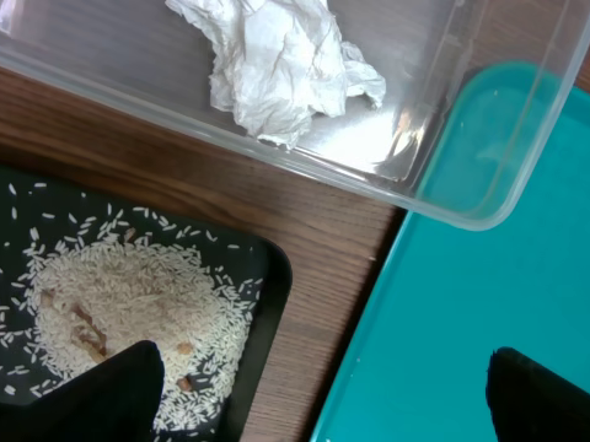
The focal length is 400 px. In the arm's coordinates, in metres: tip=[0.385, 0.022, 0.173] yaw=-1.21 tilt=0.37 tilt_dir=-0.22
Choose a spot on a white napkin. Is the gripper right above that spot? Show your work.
White napkin: pixel (289, 69)
Going straight down, the gripper lands at: (270, 233)
Gap right in the image ~ 0.008 m
Gap up in the image ~ 0.095 m
Image right, in the arm's axes = (cos(yaw), sin(yaw)) = (cos(-1.21), sin(-1.21)) = (0.353, -0.936)
Image up, in the arm's axes = (-sin(yaw), cos(yaw)) = (0.936, 0.353)
Move = gap right * image right + gap up * image up = 0.008 * (0.353, -0.936) + 0.095 * (0.936, 0.353) = (0.092, 0.026) m
New position = tip + move = (0.385, 0.022) + (0.092, 0.026) = (0.477, 0.048) m
Distance to move = sqrt(0.092**2 + 0.026**2) = 0.096 m
Lined up (within 0.02 m)? 0.096 >= 0.02, so no
